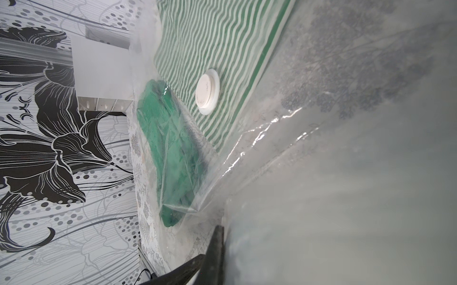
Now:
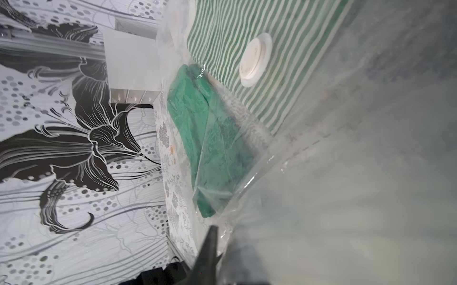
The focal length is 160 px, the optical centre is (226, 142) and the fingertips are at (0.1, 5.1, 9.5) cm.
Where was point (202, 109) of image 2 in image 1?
[166, 124]
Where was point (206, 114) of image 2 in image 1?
[169, 128]
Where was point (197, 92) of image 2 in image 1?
[162, 107]
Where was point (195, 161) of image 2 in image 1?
[161, 172]
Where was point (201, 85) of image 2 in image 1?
[165, 102]
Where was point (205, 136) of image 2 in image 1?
[169, 149]
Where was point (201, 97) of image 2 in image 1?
[165, 113]
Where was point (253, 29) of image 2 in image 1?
[206, 62]
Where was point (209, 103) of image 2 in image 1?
[172, 119]
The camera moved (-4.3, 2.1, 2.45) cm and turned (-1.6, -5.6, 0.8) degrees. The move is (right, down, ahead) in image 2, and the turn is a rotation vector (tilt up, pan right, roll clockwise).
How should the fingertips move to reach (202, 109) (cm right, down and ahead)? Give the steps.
Match in image 1: (166, 124)
Lens distortion: small
With the camera's turn undone = (166, 124) rotated by (1.6, 5.6, -0.8) degrees = (183, 121)
Parallax in x = 183 − 202 = -19 px
Pixels from centre = 183 − 226 = -43 px
Depth = (focal length × move right − pixels from centre × move ahead) / parallax = (160 × (-4.3) − (-43) × 2.45) / (-19) = (-688 − (-105.35)) / (-19) = -582.65 / (-19) = 30.7 cm
Right of the camera ≈ -4.6 cm
Down from the camera ≈ -5.9 cm
Offset = (right, down, depth) − fingertips = (-4.6, -5.9, 30.7) − (0.1, 5.1, 9.5) = (-4.7, -11.0, 21.2) cm
Between the fingers? no
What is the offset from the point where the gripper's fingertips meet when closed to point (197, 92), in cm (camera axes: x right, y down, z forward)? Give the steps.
Match in image 1: (162, 107)
Lens distortion: small
With the camera's turn undone = (162, 107) rotated by (1.6, 5.6, -0.8) degrees = (179, 104)
Parallax in x = 179 − 197 = -18 px
Pixels from centre = 179 − 226 = -47 px
Depth = (focal length × move right − pixels from centre × move ahead) / parallax = (160 × (-4.3) − (-47) × 2.45) / (-18) = (-688 − (-115.15)) / (-18) = -572.85 / (-18) = 31.8 cm
Right of the camera ≈ -5.6 cm
Down from the camera ≈ -9.3 cm
Offset = (right, down, depth) − fingertips = (-5.6, -9.3, 31.8) − (0.1, 5.1, 9.5) = (-5.7, -14.4, 22.3) cm
Between the fingers? no
